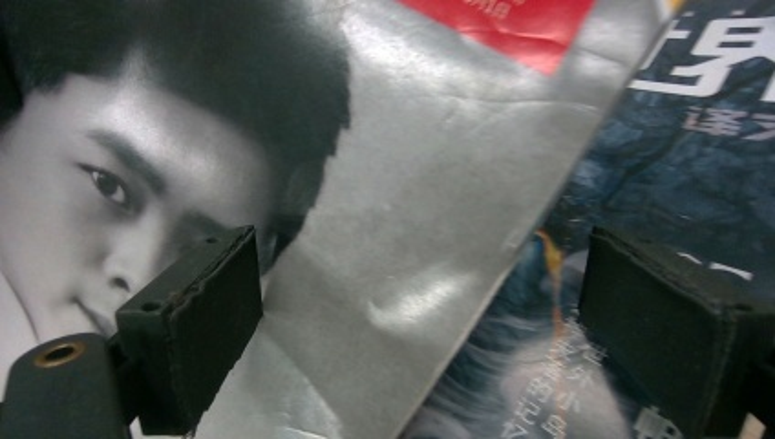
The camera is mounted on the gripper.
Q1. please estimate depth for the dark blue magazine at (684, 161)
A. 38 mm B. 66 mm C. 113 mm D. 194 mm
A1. C. 113 mm

